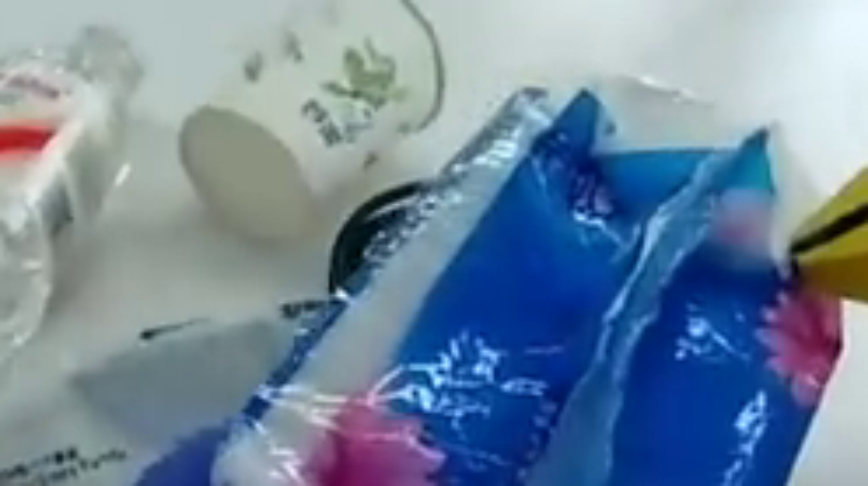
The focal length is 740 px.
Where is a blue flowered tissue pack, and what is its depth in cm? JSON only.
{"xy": [540, 424], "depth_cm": 14.1}
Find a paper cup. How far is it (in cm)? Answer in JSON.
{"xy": [344, 82], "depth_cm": 21.9}
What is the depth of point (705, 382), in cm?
16.4
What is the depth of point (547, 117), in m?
0.186
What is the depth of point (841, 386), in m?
0.299
